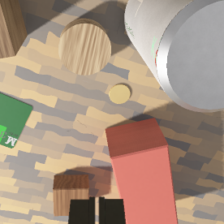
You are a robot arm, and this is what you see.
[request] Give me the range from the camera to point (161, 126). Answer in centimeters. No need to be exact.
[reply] 31 centimeters.
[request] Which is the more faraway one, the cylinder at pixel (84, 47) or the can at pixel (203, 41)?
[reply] The cylinder.
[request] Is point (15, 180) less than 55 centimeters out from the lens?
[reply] Yes.
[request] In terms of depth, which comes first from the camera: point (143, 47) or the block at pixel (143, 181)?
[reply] Point (143, 47).
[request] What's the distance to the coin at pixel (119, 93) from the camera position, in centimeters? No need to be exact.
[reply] 29 centimeters.
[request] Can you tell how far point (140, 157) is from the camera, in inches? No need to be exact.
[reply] 10 inches.
